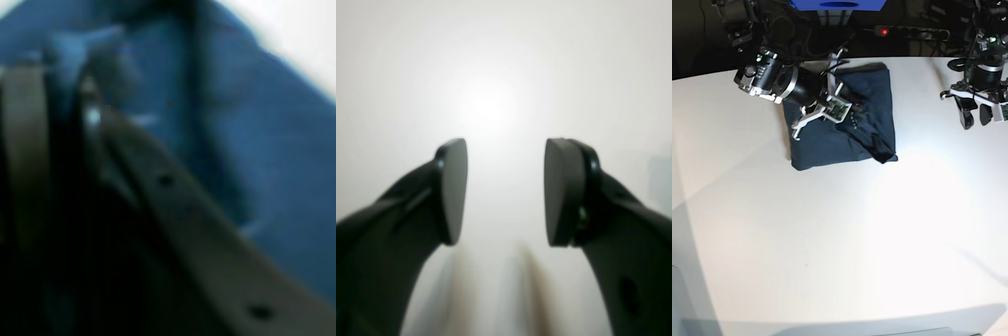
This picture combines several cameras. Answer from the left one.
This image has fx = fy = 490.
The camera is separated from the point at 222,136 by 18.9 cm.
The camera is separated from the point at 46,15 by 18.9 cm.
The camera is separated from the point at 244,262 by 7.0 cm.
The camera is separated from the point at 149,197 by 8.0 cm.
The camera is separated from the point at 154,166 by 8.9 cm.
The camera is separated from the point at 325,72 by 23.3 cm.
